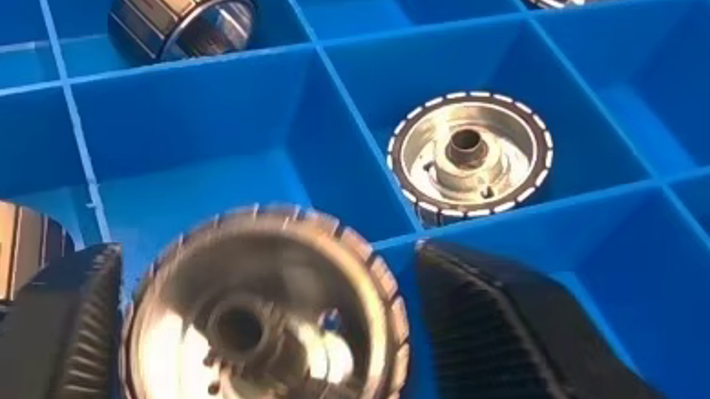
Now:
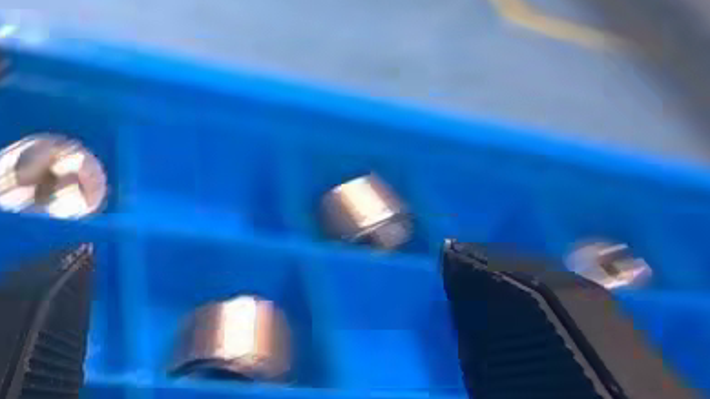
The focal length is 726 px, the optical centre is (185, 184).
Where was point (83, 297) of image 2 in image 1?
on the gripper
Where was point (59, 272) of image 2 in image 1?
on the gripper
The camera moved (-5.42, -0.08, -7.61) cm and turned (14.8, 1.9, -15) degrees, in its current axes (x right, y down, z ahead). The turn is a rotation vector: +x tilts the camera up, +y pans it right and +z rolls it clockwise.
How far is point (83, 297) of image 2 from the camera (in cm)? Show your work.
Same point in image 1: it moves with the camera, so can't triangulate
Depth by eye: about 9.5 cm
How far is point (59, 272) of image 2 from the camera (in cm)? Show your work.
Same point in image 1: it moves with the camera, so can't triangulate
Depth by eye: about 8.8 cm
